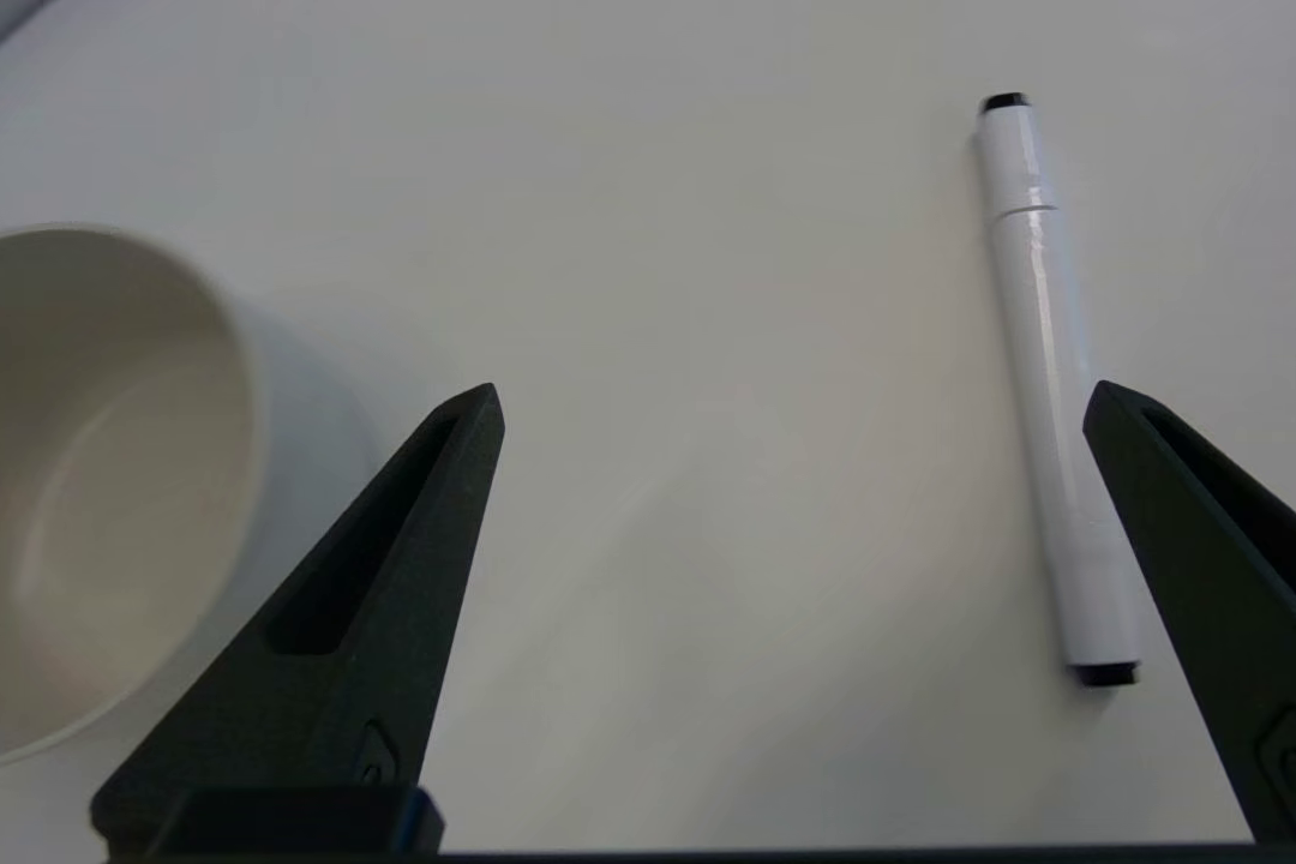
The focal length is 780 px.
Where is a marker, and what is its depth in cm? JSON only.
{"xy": [1089, 556], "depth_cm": 18.3}
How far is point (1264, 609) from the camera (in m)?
0.08
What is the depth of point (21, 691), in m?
0.18
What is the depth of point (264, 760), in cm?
6.3
